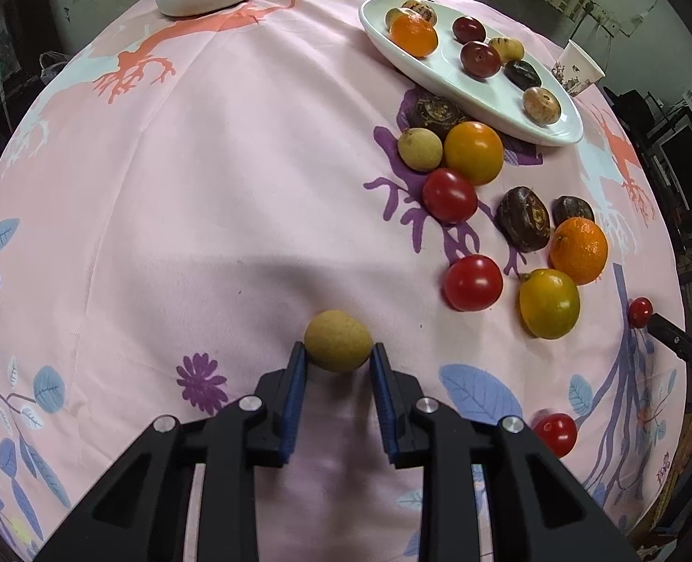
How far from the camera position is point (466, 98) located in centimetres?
15.5

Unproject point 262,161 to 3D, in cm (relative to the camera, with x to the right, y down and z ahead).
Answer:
(-4.7, -6.8, 14.9)

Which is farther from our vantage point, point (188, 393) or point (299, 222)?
point (299, 222)

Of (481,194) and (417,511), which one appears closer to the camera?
(417,511)

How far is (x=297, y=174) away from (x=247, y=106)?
0.069 m

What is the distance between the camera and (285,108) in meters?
0.163

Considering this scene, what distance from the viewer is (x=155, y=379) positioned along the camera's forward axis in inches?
4.28

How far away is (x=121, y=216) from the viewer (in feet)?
0.408

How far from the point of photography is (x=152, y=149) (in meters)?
0.138

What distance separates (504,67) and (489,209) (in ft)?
0.764

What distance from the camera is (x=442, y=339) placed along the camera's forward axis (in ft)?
0.465

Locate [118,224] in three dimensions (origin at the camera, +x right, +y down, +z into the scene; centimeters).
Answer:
(-12.9, -3.2, 12.3)

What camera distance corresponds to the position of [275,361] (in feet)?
0.407

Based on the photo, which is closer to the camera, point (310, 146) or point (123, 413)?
point (123, 413)

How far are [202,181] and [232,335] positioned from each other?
0.087 metres

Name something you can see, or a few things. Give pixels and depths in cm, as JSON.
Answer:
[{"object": "tan longan", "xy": [338, 341], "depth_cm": 11.1}]

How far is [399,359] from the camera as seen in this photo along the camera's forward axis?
0.135 metres

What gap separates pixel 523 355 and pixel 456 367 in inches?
1.95
